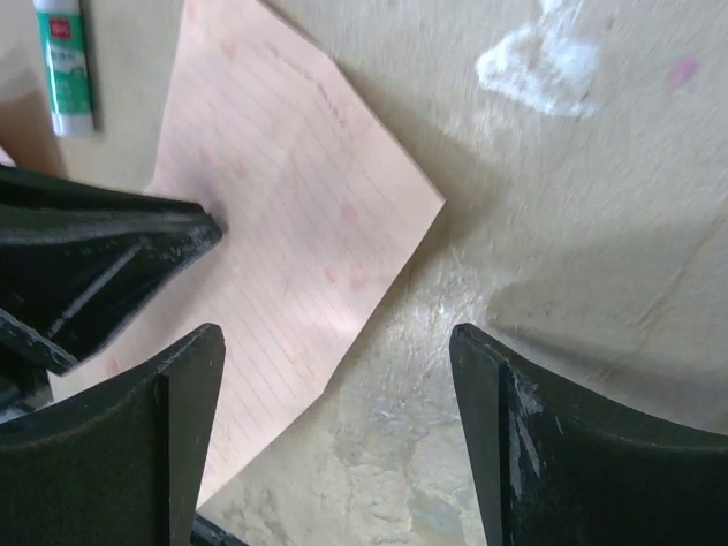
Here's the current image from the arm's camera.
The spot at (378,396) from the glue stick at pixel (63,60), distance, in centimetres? 22.3 cm.
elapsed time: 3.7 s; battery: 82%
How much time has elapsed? 3.7 seconds
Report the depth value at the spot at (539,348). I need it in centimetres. 15.1 cm.
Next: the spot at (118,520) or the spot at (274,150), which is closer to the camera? The spot at (118,520).
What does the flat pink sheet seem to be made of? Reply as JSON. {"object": "pink sheet", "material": "paper"}
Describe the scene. A pink lined sheet lies on a worn, greyish surface with a white patch and a small pink spot. A green and white tube lies at the upper left, and a black pointed object reaches over the sheet from the left. Two dark gripper fingers come in from the bottom of the view.
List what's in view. There is a lined pink sheet, a green and white tube that looks like a glue stick, black gripper parts, and a stained grey surface.
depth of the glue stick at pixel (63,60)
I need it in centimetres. 24.1 cm.
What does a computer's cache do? A cache keeps frequently used data close at hand so the computer can get it faster.
